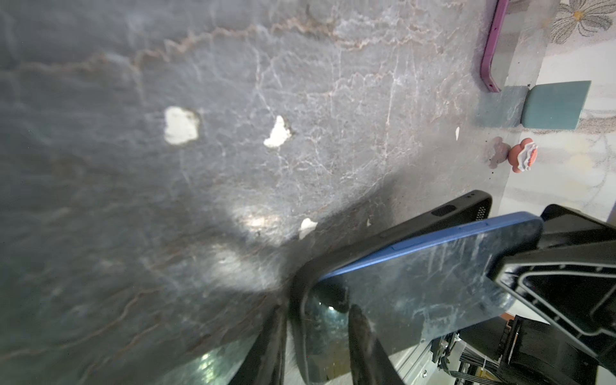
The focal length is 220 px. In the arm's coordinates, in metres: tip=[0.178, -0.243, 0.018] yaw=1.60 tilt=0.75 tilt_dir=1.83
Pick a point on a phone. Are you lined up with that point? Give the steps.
Phone: pixel (420, 286)
Going straight down, the gripper lands at: (313, 314)
Offset right in the picture ≈ 0.051 m
Offset up in the picture ≈ 0.000 m
Picture right, in the arm's axes = (cos(yaw), sin(yaw)) = (cos(1.60), sin(1.60)) = (-0.029, 1.000)
Picture up, in the arm's axes = (-sin(yaw), cos(yaw)) = (-1.000, -0.029)
Move = offset right × picture right + offset up × picture up = 0.051 × (-0.029, 1.000) + 0.000 × (-1.000, -0.029) = (-0.001, 0.051) m
New position = tip + move = (0.178, -0.243) + (-0.001, 0.051) = (0.177, -0.192) m
Length of the move = √((-0.001)² + 0.051²) = 0.051 m
Lined up (within 0.02 m)? 0.051 ≥ 0.02, so no
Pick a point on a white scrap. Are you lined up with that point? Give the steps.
White scrap: pixel (281, 132)
Going straight down, the gripper lands at: (313, 314)
Offset right in the picture ≈ -0.005 m
Offset up in the picture ≈ 0.071 m
Picture right, in the arm's axes = (cos(yaw), sin(yaw)) = (cos(1.60), sin(1.60)) = (-0.029, 1.000)
Picture up, in the arm's axes = (-sin(yaw), cos(yaw)) = (-1.000, -0.029)
Move = offset right × picture right + offset up × picture up = -0.005 × (-0.029, 1.000) + 0.071 × (-1.000, -0.029) = (-0.071, -0.007) m
New position = tip + move = (0.178, -0.243) + (-0.071, -0.007) = (0.107, -0.250) m
Length of the move = √((-0.071)² + (-0.007)²) = 0.071 m
Lined up (within 0.02 m)? 0.071 ≥ 0.02, so no
